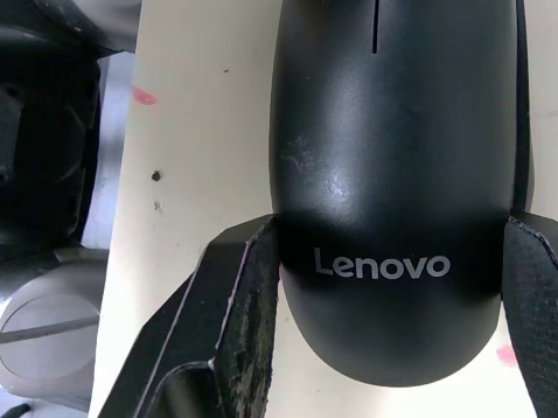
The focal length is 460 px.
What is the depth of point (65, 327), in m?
0.276
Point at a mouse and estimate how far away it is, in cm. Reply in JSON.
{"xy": [392, 116], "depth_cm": 8.6}
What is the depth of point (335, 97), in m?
0.090
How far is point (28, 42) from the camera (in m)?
0.257
